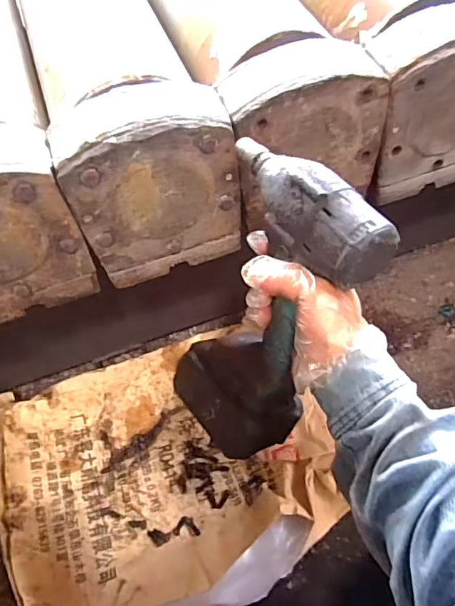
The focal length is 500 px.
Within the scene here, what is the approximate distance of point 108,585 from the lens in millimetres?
746

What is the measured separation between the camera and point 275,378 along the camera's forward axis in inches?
16.64

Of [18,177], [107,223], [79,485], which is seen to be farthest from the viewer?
[79,485]

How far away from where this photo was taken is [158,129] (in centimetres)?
43.4

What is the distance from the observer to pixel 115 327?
953mm

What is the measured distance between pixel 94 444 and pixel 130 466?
8.2 centimetres

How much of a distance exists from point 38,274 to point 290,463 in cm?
49.4

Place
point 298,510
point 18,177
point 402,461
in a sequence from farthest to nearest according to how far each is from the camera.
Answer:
point 298,510
point 18,177
point 402,461

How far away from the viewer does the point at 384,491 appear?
331 mm

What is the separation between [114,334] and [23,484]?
297 millimetres

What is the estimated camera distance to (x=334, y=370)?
1.184ft

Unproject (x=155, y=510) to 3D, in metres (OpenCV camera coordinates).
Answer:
(-0.117, 0.343, 0.814)

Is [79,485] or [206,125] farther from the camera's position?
[79,485]

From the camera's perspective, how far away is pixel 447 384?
36.26 inches

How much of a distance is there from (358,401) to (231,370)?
127 millimetres

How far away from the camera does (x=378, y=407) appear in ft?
1.136

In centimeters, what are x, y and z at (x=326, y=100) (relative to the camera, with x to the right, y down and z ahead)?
(9.4, -18.9, 47.2)

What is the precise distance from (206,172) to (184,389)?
0.208 m

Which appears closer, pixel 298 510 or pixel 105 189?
pixel 105 189

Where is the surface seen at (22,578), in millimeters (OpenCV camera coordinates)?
(-298, 406, 733)

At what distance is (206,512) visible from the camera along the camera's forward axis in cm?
81.2

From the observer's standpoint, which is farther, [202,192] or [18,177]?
[202,192]

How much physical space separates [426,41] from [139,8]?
0.372m
